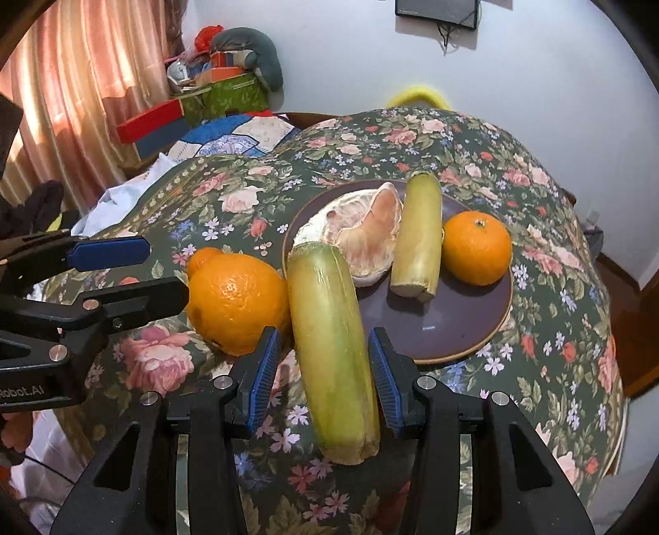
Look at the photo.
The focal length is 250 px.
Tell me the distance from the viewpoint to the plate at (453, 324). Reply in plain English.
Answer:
Depth: 6.3 inches.
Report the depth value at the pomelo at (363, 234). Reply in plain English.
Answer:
Roughly 7.0 inches from the viewpoint.
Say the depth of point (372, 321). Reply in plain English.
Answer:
The camera is 6.7 inches from point (372, 321).
